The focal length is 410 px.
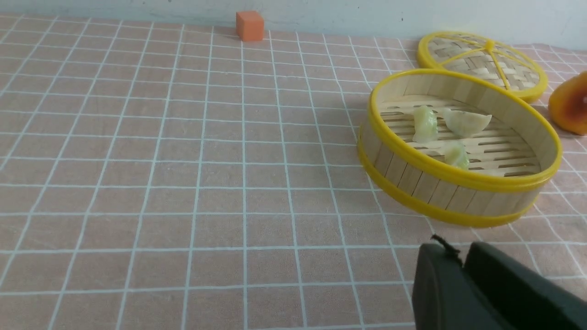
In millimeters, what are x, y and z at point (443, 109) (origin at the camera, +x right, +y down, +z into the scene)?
(198, -81, 558)

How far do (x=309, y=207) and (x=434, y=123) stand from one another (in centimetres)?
19.1

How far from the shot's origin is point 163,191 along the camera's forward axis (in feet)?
1.396

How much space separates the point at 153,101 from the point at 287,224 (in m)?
0.259

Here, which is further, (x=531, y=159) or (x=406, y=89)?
(x=406, y=89)

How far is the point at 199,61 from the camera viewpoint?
2.073 feet

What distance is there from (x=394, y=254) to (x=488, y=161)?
175 millimetres

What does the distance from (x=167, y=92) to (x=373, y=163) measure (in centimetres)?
29.2

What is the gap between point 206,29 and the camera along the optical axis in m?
0.715

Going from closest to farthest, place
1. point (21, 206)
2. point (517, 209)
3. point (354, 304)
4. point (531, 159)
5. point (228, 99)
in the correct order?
point (354, 304), point (21, 206), point (517, 209), point (531, 159), point (228, 99)

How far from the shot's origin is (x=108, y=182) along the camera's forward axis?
42.5 cm

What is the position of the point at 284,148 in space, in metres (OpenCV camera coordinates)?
(-0.014, -0.027, 0.502)

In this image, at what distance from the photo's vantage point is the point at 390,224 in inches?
17.01

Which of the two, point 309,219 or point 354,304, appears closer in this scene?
point 354,304

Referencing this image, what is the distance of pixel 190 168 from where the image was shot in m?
0.455

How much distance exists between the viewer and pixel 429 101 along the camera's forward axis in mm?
570

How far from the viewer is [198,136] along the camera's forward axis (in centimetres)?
49.9

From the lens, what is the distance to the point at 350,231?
16.46 inches

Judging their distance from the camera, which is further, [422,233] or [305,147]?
[305,147]

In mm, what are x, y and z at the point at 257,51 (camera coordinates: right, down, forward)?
(-62, -194, 679)

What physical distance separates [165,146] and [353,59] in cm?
36.9

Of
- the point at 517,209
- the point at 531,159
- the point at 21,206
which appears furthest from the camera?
the point at 531,159

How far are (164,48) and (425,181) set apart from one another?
45.1 cm
